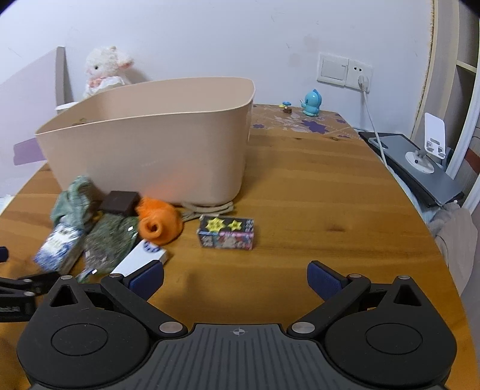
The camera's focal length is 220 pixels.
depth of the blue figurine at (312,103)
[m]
0.506 m

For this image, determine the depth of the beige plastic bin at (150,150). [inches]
7.8 in

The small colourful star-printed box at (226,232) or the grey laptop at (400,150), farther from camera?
The grey laptop

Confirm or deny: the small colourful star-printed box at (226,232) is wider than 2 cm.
Yes

